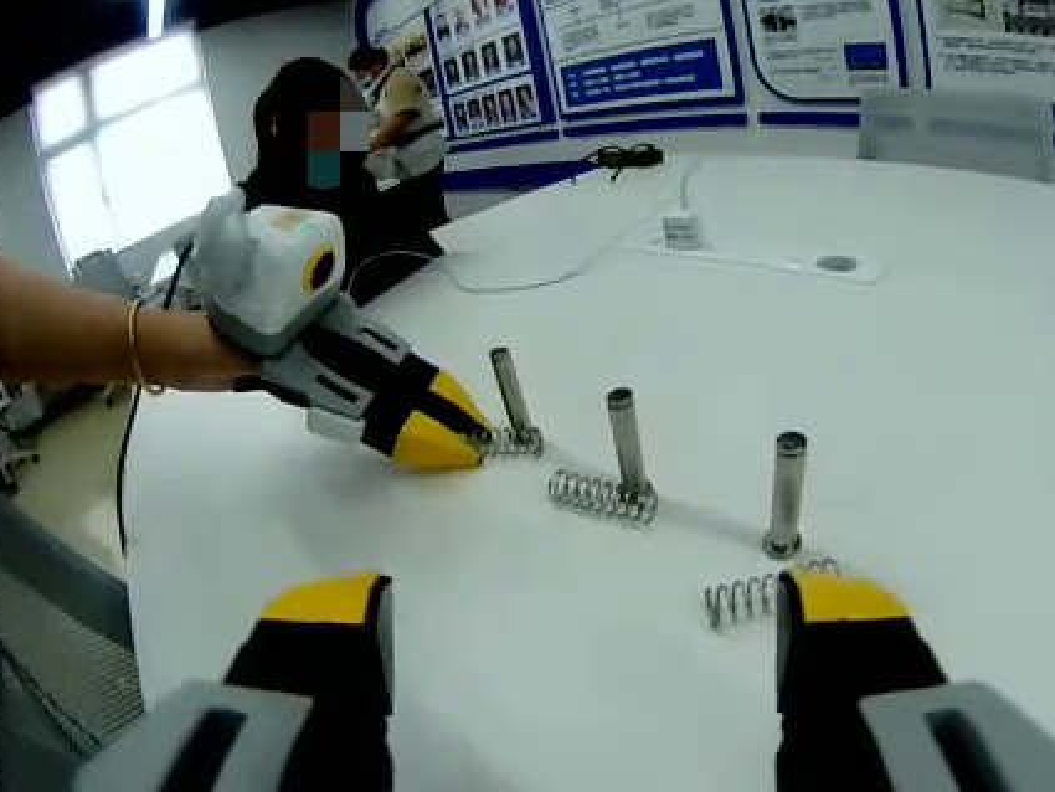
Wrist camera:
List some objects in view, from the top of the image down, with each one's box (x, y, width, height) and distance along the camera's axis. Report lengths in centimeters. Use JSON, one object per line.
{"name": "gray chair", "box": [859, 89, 196, 92], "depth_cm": 70.6}
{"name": "white power adapter", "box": [663, 209, 42, 42], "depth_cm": 53.0}
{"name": "white power strip", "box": [621, 236, 263, 50], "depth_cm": 44.7}
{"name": "metal pin", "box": [489, 348, 45, 84], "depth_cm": 27.6}
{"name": "metal pin", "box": [606, 387, 44, 107], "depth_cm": 21.7}
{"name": "metal spring", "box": [474, 427, 70, 30], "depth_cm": 29.7}
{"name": "metal pin", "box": [762, 432, 45, 127], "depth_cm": 18.9}
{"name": "metal spring", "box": [549, 469, 109, 57], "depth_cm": 24.2}
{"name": "metal spring", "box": [705, 556, 137, 75], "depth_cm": 17.5}

